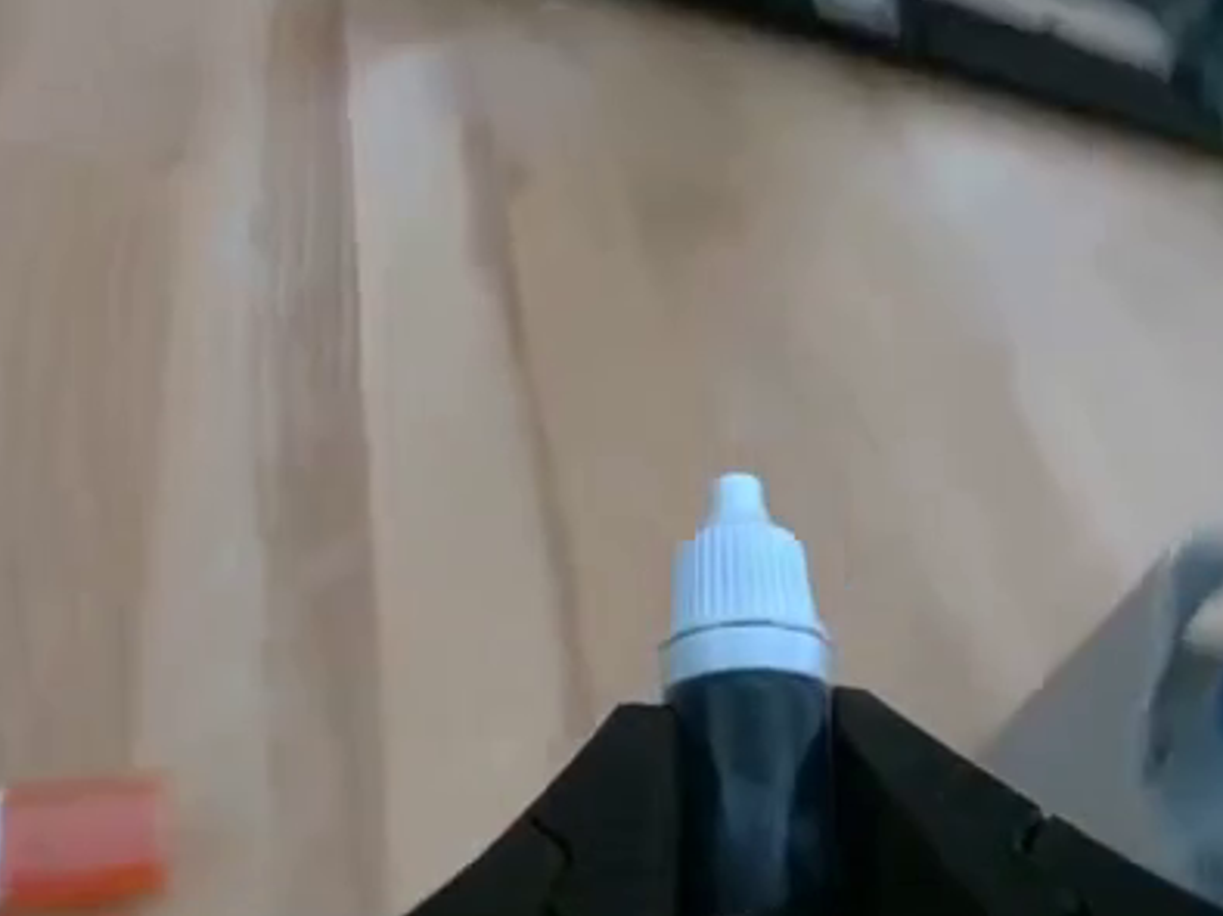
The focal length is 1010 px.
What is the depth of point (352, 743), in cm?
20.1
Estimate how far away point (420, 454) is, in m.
0.249
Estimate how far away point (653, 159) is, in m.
0.367
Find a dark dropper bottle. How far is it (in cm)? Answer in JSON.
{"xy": [743, 666], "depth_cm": 9.4}
